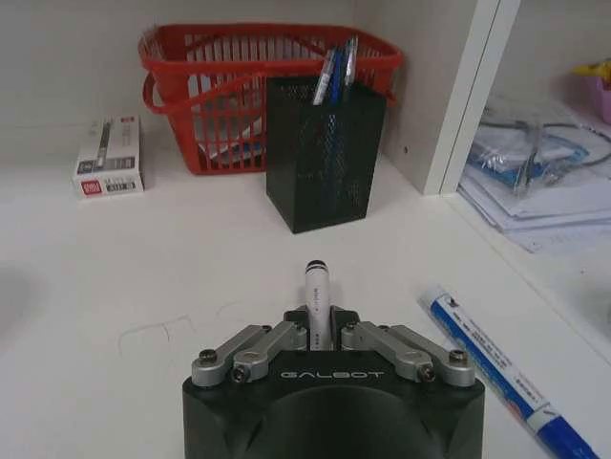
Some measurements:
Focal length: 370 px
Q1. Estimate depth: the spot at pixel 547,185. Use a full sentence.
A1. The spot at pixel 547,185 lies at roughly 37 cm from the camera.

Q2. Give me the direct distance from the spot at pixel 248,367 to the spot at pixel 455,374. Reply in plain English.
A2. Straight-line distance, the spot at pixel 248,367 to the spot at pixel 455,374: 7 cm.

Q3. Check whether the distance from the camera to the spot at pixel 223,31 is below 80 cm.
A3. Yes.

Q4. The spot at pixel 455,374 closer than the spot at pixel 280,213?
A4. Yes.

